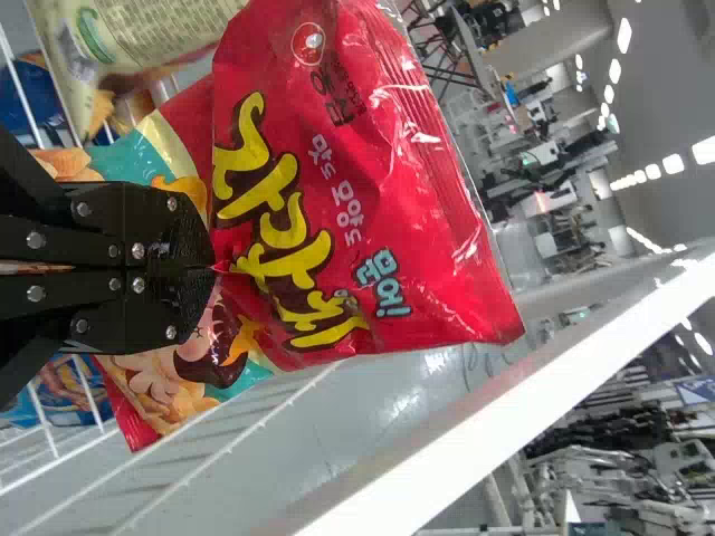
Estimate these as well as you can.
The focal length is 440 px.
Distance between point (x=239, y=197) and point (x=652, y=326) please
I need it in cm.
16 centimetres
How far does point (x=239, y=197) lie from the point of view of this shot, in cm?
18 centimetres
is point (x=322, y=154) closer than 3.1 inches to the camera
no
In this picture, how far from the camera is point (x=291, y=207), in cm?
17 centimetres
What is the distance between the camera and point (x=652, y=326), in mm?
158 millimetres
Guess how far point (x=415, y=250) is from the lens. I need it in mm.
158 millimetres
